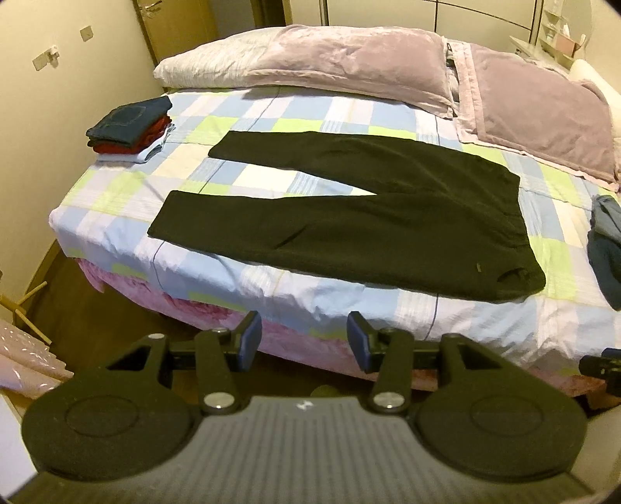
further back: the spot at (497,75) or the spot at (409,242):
The spot at (497,75).
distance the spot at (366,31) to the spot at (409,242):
34.8 inches.
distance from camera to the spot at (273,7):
92.5 inches.
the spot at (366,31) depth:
33.7 inches.
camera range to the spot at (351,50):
32.8 inches.
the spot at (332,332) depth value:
20.8 inches.
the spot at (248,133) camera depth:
32.6 inches.
